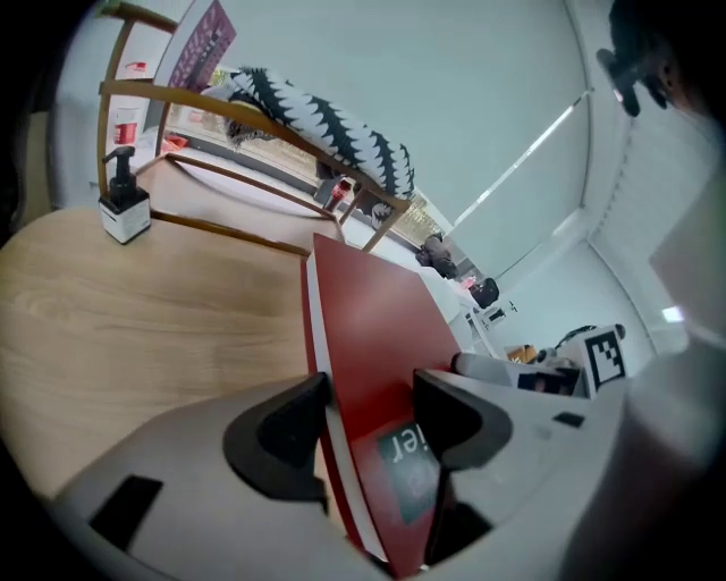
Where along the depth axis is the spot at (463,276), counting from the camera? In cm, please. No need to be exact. Looks like 195 cm.
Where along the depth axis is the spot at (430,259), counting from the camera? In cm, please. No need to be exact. Looks like 122 cm.
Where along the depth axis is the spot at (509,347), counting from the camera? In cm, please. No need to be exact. Looks like 255 cm.
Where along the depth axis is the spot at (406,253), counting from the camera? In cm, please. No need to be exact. Looks like 121 cm.
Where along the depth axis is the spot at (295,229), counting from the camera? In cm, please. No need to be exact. Looks like 48 cm.
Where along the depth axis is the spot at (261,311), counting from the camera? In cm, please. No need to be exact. Looks like 25 cm.
